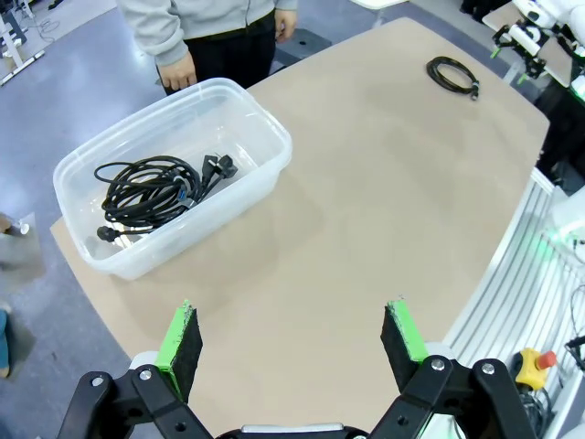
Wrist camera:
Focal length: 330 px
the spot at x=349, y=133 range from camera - 0.636m
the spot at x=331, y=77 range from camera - 0.714m
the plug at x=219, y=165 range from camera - 0.507m
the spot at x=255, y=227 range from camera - 0.522m
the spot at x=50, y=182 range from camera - 1.508m
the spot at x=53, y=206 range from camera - 1.448m
